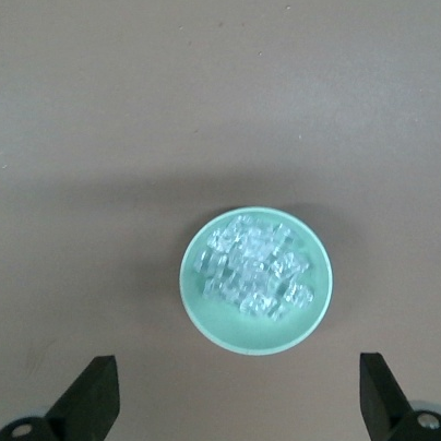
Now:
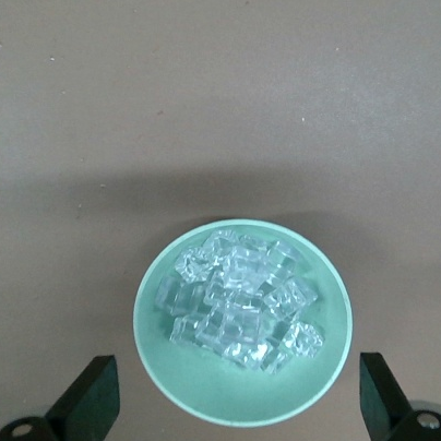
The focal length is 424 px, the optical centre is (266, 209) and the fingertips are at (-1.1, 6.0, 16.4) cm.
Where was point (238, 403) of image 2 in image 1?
[252, 338]
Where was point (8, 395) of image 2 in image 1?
[79, 339]
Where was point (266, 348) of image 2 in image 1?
[272, 301]
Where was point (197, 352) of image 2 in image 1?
[222, 303]
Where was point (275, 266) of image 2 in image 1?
[279, 242]
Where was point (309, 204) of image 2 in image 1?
[304, 198]
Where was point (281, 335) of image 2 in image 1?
[282, 292]
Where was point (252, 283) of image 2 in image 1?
[262, 254]
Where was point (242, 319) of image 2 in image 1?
[255, 279]
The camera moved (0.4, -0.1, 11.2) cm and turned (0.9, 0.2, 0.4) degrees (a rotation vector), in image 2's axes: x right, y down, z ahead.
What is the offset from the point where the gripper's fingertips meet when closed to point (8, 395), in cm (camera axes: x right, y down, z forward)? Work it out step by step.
Match in image 1: (79, 339)
Lens distortion: small
With the camera's turn undone = (79, 339) rotated by (-0.9, -0.2, -0.4) degrees = (77, 348)
Shift in x = 77 − 8 = 69 px
Pixels from centre = 77 − 266 = -189 px
Depth = (focal length × move right − pixels from centre × move ahead) ÷ shift = (424 × 0.4 − (-189) × 11.2) ÷ 69 = (169.6 − (-2116.8)) ÷ 69 = 2286.4 ÷ 69 = 33.1 cm
Right of the camera ≈ -20.4 cm
Down from the camera ≈ 14.8 cm
Offset = (right, down, depth) − fingertips = (-20.4, 14.8, 33.1) − (-1.1, 6.0, 16.4) = (-19.3, 8.8, 16.7) cm
Would closing now pinch that exact spot? no
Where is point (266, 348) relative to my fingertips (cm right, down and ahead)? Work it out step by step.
Match in image 1: (272, 301)
Lens distortion: small
With the camera's turn undone = (272, 301) rotated by (-0.9, -0.2, -0.4) degrees = (271, 308)
Shift in y = 308 − 348 = -40 px
Pixels from centre = 308 − 209 = 99 px
Depth = (focal length × move down − pixels from centre × move ahead) ÷ shift = (424 × (-0.1) − 99 × 11.2) ÷ (-40) = (-42.4 − 1108.8) ÷ (-40) = -1151.2 ÷ (-40) = 28.8 cm
Right of the camera = (x − centre x) × depth ÷ focal length = (266 − 266) × 28.8 ÷ 424 = 0.0 cm
Down from the camera = (y − centre y) × depth ÷ focal length = (348 − 209) × 28.8 ÷ 424 = 9.4 cm
Offset = (right, down, depth) − fingertips = (0.0, 9.4, 28.8) − (-1.1, 6.0, 16.4) = (1.1, 3.4, 12.4) cm
Would closing now pinch that exact spot? no
